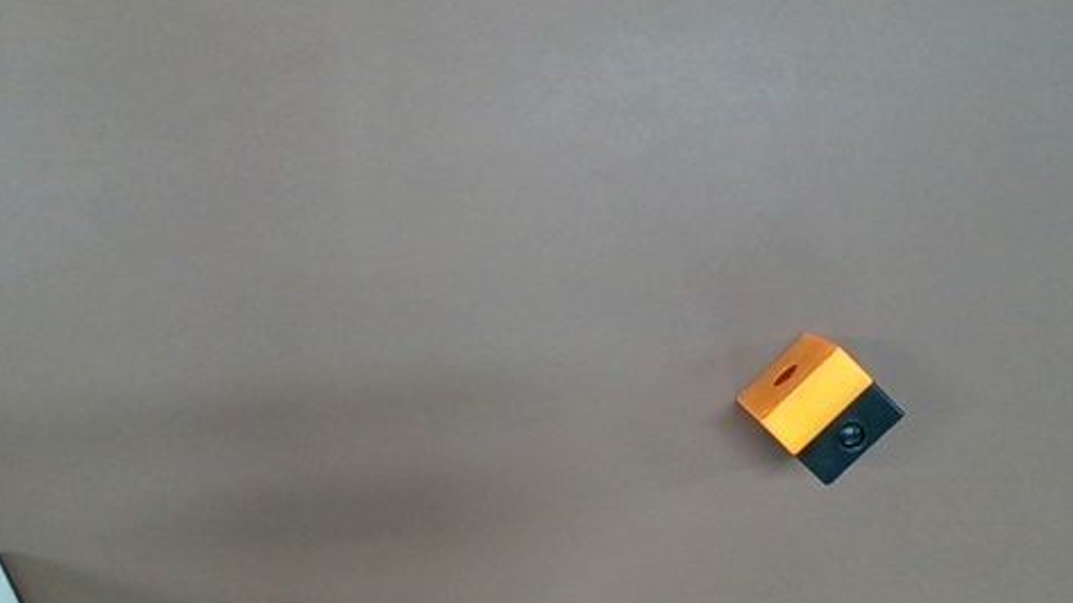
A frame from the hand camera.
open gripper how much for the block at [817, 397]?
a) 88 millimetres
b) 184 millimetres
a

camera to the block at [817, 397] distance pls
a) 332 millimetres
b) 577 millimetres
c) 191 millimetres
d) 1004 millimetres
b

